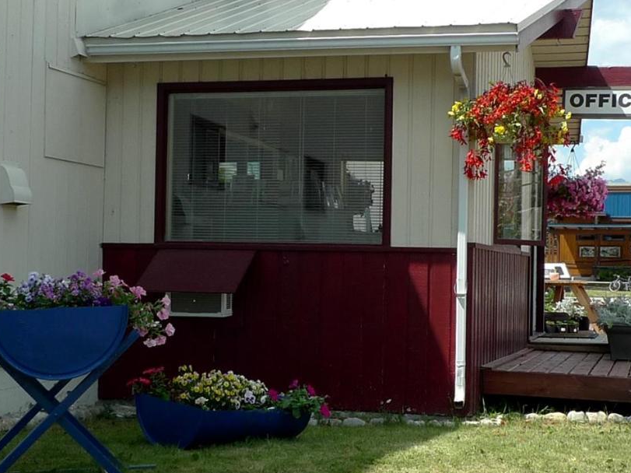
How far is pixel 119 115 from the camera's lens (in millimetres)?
9238

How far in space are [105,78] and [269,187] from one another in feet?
6.10

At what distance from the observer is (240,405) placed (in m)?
6.87

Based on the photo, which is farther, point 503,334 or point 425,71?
point 503,334

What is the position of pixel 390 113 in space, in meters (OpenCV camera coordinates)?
(0.63, -1.03, 8.49)

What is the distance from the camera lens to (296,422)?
23.1 ft

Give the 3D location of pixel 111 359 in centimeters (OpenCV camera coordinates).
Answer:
(-107, 65, 536)

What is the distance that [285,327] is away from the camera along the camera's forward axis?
28.7 ft

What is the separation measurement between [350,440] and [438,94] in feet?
9.75

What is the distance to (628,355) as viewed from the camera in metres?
9.88

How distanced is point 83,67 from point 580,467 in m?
5.39

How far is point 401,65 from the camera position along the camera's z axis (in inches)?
334

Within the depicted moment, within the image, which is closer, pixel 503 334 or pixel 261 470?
pixel 261 470

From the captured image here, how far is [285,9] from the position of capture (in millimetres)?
9411

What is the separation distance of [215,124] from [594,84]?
4.45 meters

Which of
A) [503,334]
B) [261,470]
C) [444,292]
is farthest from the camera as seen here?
[503,334]

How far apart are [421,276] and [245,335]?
1.66 meters

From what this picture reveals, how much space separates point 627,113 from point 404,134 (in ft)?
11.7

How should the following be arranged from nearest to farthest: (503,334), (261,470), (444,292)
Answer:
(261,470), (444,292), (503,334)

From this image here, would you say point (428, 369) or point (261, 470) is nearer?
point (261, 470)

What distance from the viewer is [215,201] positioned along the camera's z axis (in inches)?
357

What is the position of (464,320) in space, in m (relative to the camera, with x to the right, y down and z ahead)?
(1.20, 0.68, 8.16)

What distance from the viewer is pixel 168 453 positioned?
261 inches
